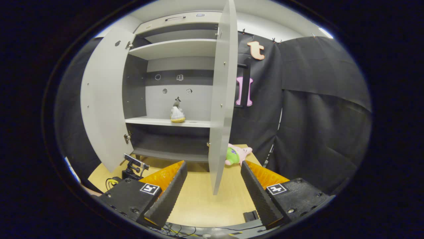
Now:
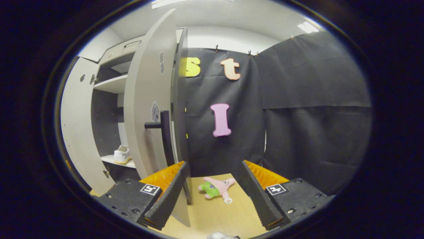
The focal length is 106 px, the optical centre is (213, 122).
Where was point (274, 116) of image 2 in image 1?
[291, 96]
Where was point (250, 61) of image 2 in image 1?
[274, 47]
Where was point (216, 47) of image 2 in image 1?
[243, 30]
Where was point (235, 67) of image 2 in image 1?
[260, 49]
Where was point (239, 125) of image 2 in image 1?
[259, 100]
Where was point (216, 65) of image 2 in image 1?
[243, 45]
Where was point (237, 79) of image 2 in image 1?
[261, 59]
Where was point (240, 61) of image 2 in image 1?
[265, 45]
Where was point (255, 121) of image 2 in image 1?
[274, 99]
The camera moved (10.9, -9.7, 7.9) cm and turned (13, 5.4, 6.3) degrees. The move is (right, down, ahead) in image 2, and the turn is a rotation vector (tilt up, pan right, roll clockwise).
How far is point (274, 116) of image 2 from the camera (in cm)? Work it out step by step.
Match in image 1: (291, 96)
Lens distortion: too large to triangulate
Depth by eye ≈ 82.4 cm
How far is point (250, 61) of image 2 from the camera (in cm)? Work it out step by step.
Match in image 1: (274, 47)
Lens distortion: too large to triangulate
Depth by eye ≈ 95.5 cm
